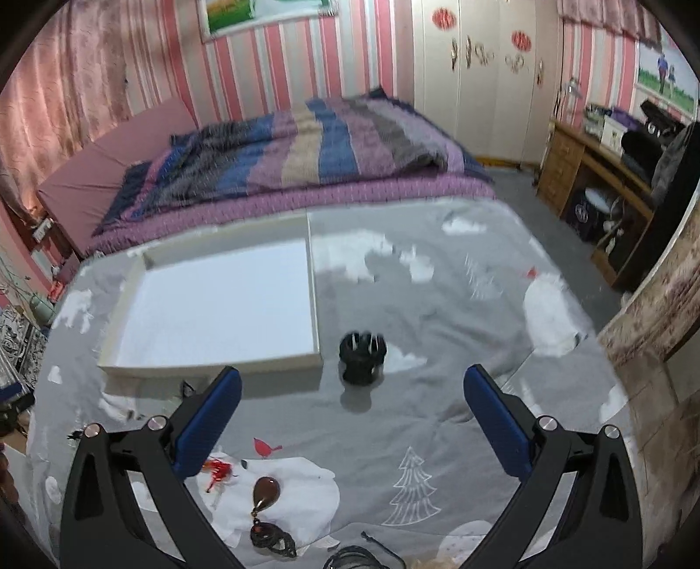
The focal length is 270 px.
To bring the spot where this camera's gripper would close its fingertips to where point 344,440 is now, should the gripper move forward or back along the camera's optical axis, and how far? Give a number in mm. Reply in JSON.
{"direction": "forward", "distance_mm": 97}

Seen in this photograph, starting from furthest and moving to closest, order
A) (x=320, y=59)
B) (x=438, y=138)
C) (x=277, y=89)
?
(x=277, y=89), (x=320, y=59), (x=438, y=138)

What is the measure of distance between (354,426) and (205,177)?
136.5 centimetres

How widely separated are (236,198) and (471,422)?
1.138 meters

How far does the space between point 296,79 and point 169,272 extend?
262.3cm

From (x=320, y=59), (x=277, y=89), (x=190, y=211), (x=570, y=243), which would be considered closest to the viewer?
(x=190, y=211)

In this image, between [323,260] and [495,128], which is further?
[495,128]

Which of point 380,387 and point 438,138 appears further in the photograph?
point 438,138

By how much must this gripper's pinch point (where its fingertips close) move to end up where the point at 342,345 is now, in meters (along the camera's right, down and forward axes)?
(-0.010, 0.022, 0.134)

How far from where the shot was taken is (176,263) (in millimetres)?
401

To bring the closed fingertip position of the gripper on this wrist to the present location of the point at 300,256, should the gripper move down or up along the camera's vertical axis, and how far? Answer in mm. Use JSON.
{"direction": "up", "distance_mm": 82}

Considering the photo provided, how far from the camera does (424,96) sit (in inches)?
69.58

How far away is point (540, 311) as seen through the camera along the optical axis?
29.7 centimetres

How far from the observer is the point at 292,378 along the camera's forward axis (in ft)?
0.890

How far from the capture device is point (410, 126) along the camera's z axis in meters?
1.360

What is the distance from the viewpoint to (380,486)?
0.194 m

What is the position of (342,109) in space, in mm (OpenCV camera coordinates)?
(-64, -1409, 1797)

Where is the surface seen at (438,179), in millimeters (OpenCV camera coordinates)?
(364, -448, 1016)

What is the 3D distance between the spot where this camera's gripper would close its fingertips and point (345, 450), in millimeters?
148

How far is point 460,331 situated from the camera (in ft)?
0.960

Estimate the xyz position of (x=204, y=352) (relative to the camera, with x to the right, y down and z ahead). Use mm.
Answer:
(-181, 81, 292)

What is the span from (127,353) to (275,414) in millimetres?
259

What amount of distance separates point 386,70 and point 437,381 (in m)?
2.876

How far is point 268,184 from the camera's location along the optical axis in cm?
103.2

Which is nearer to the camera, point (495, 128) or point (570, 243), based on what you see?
point (570, 243)

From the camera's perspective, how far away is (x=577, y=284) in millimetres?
1235

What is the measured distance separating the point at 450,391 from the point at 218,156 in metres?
1.688
